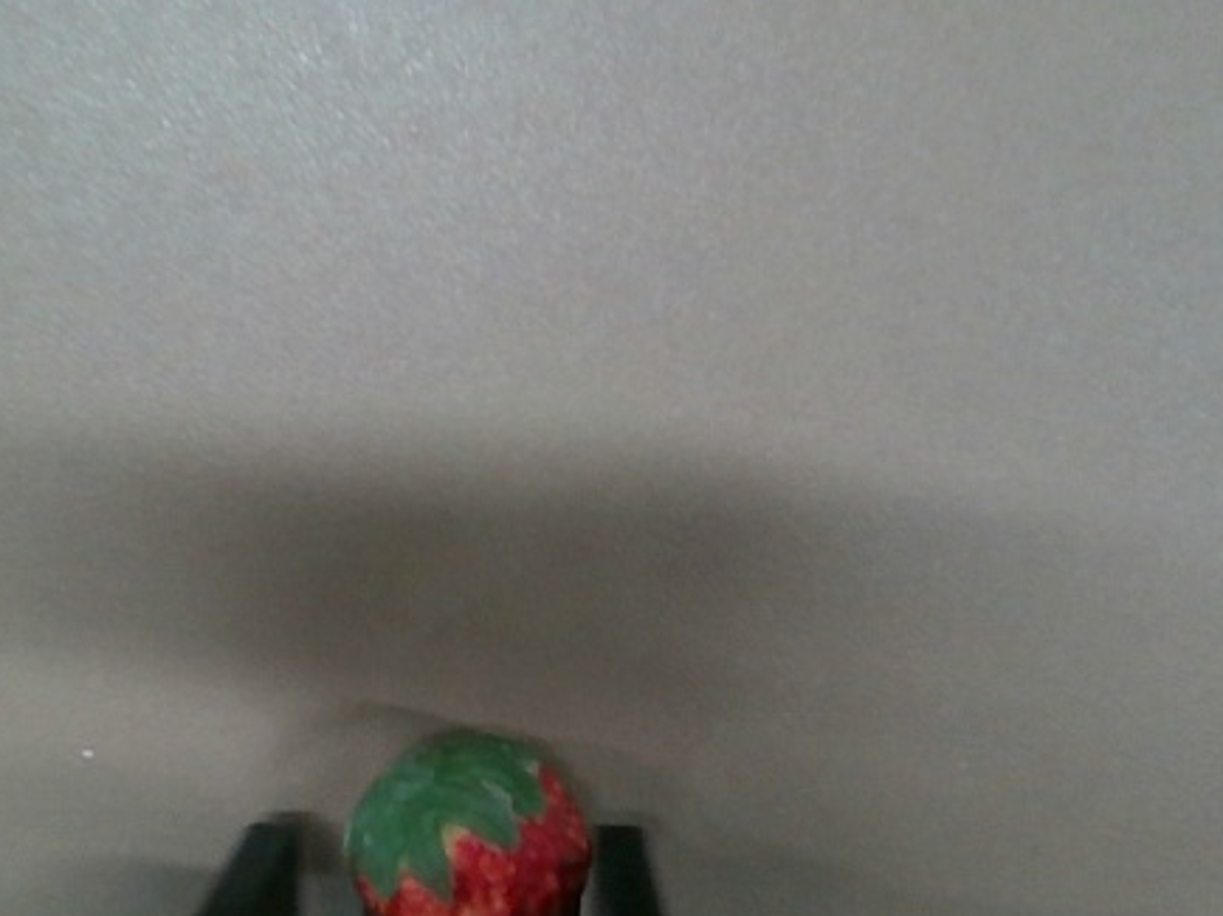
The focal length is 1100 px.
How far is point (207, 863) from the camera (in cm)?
15.8
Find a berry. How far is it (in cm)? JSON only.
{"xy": [469, 861], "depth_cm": 13.2}
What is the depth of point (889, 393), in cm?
15.5
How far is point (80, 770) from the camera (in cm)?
15.5
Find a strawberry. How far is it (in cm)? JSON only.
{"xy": [446, 801], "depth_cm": 13.6}
